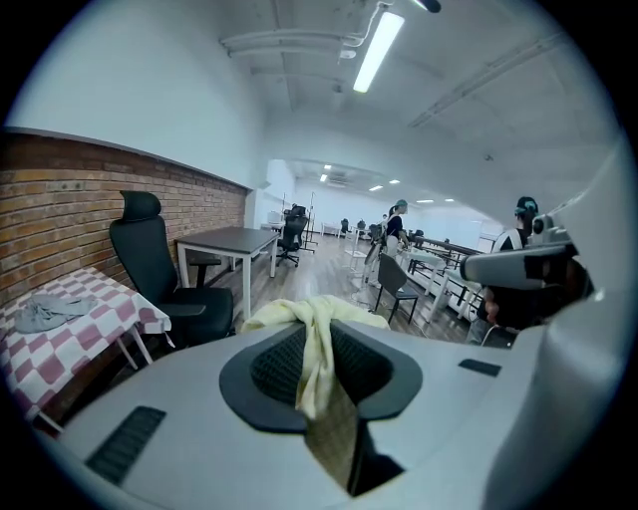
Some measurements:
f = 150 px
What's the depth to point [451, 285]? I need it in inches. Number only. 95.6
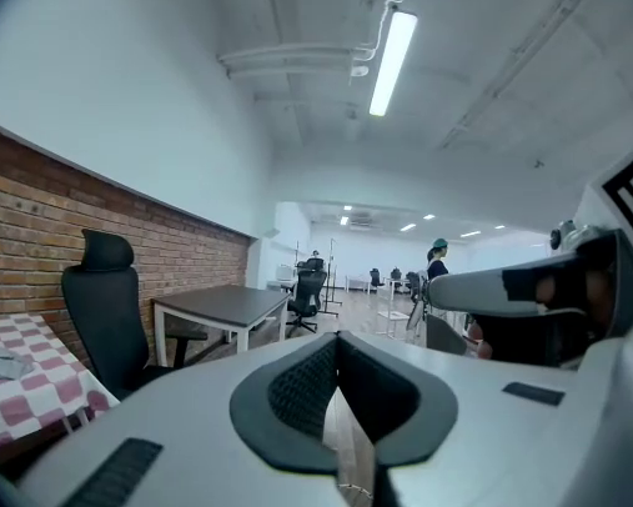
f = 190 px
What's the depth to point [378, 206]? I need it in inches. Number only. 108.3
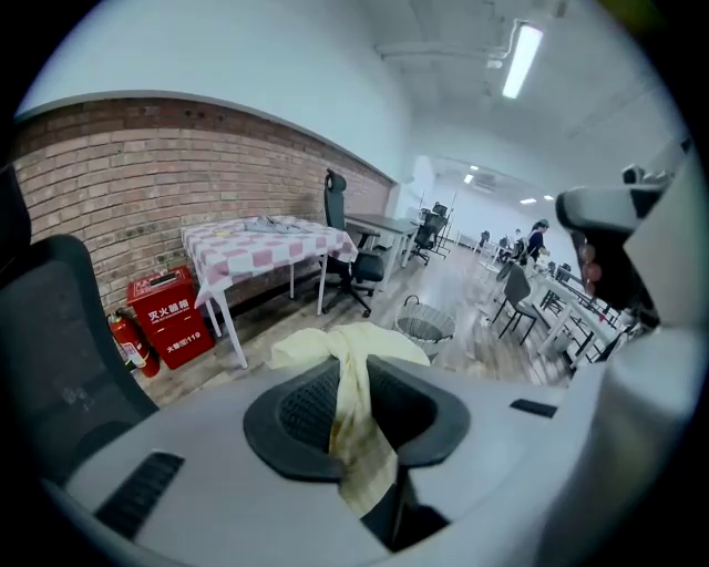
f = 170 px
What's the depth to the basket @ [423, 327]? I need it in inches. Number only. 46.1
